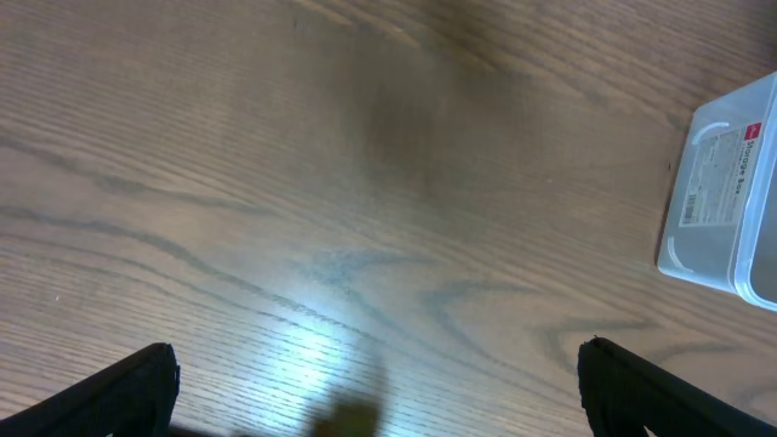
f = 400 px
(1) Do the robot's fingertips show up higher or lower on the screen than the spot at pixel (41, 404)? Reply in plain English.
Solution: The robot's fingertips are higher in the image.
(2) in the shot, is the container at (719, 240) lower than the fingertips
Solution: No.
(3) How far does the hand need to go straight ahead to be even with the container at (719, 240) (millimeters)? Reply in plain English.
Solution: To be level with the container at (719, 240), the gripper must still advance 179 mm.
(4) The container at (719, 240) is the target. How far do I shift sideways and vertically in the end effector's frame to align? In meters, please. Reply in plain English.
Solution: The in-plane displacement from the gripper axis to the container at (719, 240) amounts to 0.240 m right and 0.068 m down.
